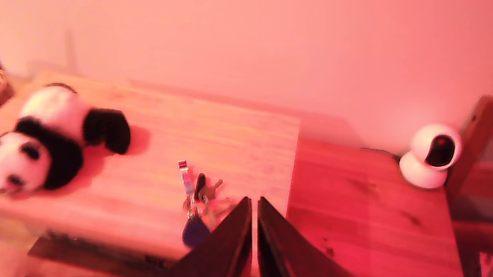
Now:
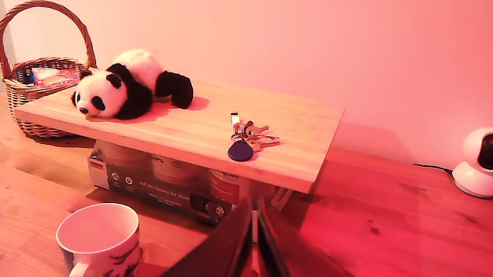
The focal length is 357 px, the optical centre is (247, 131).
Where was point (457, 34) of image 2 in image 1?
[416, 31]
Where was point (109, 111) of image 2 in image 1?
[33, 184]
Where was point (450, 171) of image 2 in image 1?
[397, 157]
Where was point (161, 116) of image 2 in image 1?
[97, 175]
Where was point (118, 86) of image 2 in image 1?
[37, 157]
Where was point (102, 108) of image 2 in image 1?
[23, 183]
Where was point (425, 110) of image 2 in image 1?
[377, 103]
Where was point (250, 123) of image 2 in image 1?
[202, 178]
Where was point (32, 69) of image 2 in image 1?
out of view
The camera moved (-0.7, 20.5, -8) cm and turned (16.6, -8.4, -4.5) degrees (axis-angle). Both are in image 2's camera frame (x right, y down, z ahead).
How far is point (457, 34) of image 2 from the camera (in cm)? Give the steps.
Same point in image 1: (416, 31)
Lens distortion: small
With the camera's turn undone = (416, 31) rotated by (-16.6, 8.4, 4.5) degrees = (482, 149)
Disparity in y = 149 - 34 = 115 px
Pixels from centre = 149 - 131 = 18 px
Depth = (focal length · move down - pixels from centre · move ahead) / disparity = (357 · 20.5 - 18 · (-8)) / 115 = (7318.5 - (-144)) / 115 = 7462.5 / 115 = 64.9 cm
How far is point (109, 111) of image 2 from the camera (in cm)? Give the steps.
Same point in image 1: (33, 184)
Lens distortion: small
With the camera's turn undone = (33, 184) rotated by (-16.6, 8.4, 4.5) degrees = (78, 273)
Disparity in y = 273 - 111 = 162 px
Pixels from centre = 273 - 131 = 142 px
Depth = (focal length · move down - pixels from centre · move ahead) / disparity = (357 · 20.5 - 142 · (-8)) / 162 = (7318.5 - (-1136)) / 162 = 8454.5 / 162 = 52.2 cm
